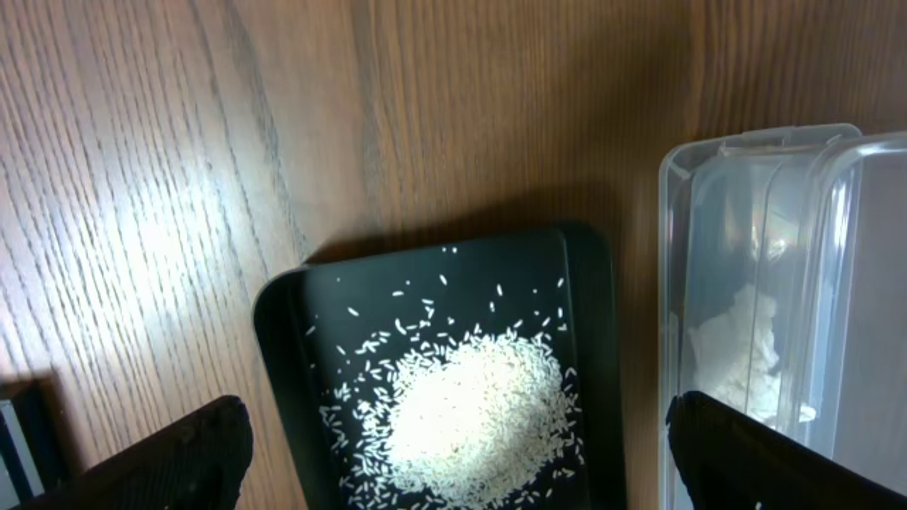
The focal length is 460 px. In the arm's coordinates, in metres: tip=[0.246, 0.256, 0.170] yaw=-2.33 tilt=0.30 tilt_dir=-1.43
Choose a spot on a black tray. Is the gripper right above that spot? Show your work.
Black tray: at (520, 261)
Where the gripper would land: (398, 244)
Offset right in the picture ≈ 0.073 m
Offset up in the picture ≈ -0.012 m
Picture right, in the arm's axes = (cos(yaw), sin(yaw)) = (cos(-2.33), sin(-2.33)) = (-0.688, -0.725)
Picture up, in the arm's axes = (-sin(yaw), cos(yaw)) = (0.725, -0.688)
Move = offset right * picture right + offset up * picture up = 0.073 * (-0.688, -0.725) + (-0.012) * (0.725, -0.688) = (-0.059, -0.045) m
Goal = tip + move = (0.246, 0.256) + (-0.059, -0.045) = (0.187, 0.211) m
Length of the move = sqrt((-0.059)^2 + (-0.045)^2) = 0.074 m
Lined up (within 0.02 m)? 0.074 >= 0.02, so no
